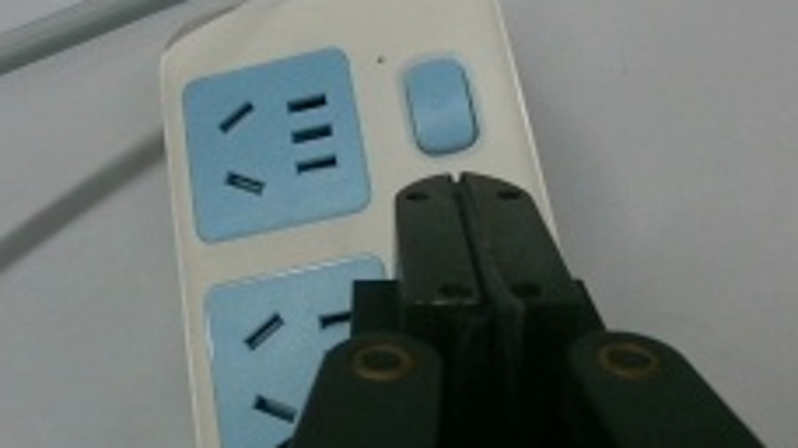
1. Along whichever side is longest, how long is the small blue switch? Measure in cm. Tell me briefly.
1.9 cm end to end.
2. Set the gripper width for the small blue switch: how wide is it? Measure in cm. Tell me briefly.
It's about 1.1 cm across.
